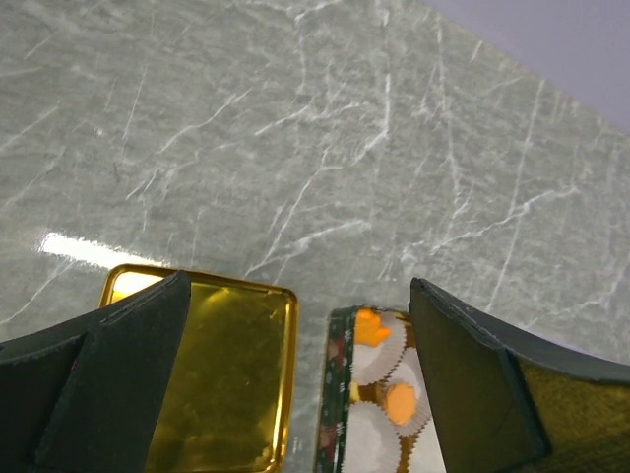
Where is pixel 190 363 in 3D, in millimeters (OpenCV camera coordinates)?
(-110, 111, 342)

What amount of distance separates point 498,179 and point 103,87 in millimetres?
525

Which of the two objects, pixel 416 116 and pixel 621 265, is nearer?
pixel 416 116

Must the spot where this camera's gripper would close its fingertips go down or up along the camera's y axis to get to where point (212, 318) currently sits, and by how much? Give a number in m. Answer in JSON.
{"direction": "down", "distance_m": 0.056}

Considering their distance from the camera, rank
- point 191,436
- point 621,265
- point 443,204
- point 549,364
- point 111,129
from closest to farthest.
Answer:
point 549,364, point 191,436, point 111,129, point 443,204, point 621,265

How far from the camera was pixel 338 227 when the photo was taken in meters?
0.440

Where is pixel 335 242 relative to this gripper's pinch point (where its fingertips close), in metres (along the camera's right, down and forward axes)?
(0.030, -0.013, 0.284)

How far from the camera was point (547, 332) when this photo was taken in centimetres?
54.3

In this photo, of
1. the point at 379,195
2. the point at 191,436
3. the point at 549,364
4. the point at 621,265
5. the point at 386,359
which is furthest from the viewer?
the point at 621,265

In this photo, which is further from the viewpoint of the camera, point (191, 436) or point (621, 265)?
point (621, 265)

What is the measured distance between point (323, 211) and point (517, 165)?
1.180 feet

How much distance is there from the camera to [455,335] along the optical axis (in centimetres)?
10.2

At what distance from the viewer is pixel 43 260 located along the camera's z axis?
1.035 feet

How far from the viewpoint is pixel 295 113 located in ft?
1.479

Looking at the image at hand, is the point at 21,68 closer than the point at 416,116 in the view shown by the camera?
Yes

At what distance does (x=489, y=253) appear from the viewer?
530 mm

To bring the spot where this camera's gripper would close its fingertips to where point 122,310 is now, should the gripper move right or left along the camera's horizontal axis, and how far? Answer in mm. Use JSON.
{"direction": "left", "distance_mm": 46}

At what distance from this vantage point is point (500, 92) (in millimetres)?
626

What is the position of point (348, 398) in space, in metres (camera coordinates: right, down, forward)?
(0.032, 0.143, 0.345)

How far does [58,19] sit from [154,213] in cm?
20.8

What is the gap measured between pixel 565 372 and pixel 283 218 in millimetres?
363

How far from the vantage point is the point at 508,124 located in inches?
24.21

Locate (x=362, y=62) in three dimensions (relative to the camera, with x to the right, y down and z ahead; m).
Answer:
(0.066, -0.236, 0.514)

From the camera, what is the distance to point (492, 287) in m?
0.518

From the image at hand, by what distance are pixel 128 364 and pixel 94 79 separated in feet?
1.181

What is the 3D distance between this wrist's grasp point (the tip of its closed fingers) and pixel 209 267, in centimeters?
24.0

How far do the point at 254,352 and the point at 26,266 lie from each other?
0.205 metres
